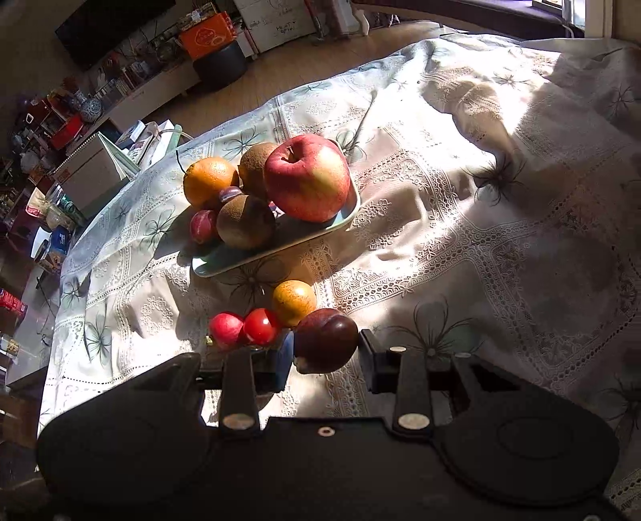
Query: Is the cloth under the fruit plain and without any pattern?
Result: No, the cloth is patterned, with lace-like bands and flower designs.
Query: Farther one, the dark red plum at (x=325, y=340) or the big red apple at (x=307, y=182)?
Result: The big red apple.
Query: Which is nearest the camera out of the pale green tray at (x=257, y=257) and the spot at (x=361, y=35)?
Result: The pale green tray at (x=257, y=257).
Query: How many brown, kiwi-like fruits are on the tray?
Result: There are two brown, kiwi-like fruits on the tray.
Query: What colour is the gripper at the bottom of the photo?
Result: The gripper is mostly black.
